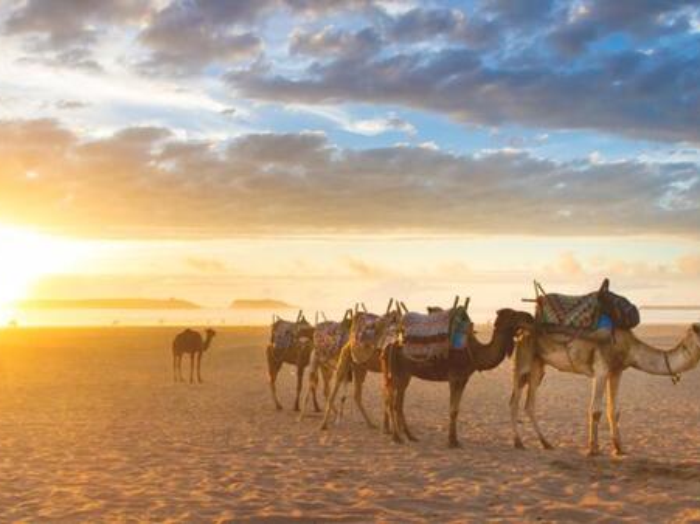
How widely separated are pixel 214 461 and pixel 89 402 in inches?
450

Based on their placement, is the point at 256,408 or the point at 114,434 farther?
the point at 256,408

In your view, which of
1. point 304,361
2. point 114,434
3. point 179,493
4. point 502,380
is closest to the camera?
point 179,493

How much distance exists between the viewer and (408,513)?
1008 cm

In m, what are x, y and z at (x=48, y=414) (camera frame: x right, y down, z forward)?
(-7.44, 3.78, 20.63)

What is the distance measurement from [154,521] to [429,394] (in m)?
16.7

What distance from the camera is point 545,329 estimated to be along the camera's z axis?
50.5 feet

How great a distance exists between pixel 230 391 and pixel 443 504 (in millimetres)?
17404

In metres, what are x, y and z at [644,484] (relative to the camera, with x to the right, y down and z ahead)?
(4.04, 3.05, 11.51)

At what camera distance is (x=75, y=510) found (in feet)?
33.6

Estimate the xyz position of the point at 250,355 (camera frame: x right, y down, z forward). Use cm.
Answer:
(-525, 497, 4424)

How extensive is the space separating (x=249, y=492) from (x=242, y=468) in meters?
1.74

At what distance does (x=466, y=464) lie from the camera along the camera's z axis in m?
13.4

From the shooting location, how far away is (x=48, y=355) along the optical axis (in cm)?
4455

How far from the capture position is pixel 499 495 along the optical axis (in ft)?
36.1

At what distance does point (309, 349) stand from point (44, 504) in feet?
38.7

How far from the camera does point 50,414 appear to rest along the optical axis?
20642 millimetres

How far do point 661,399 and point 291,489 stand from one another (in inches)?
633

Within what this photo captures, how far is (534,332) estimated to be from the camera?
15592mm

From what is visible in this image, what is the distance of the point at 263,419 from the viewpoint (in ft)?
64.7

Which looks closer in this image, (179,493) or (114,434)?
(179,493)

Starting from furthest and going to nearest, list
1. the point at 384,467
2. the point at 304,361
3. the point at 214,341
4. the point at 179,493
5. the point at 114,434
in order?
the point at 214,341
the point at 304,361
the point at 114,434
the point at 384,467
the point at 179,493

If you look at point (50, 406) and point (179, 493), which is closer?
point (179, 493)
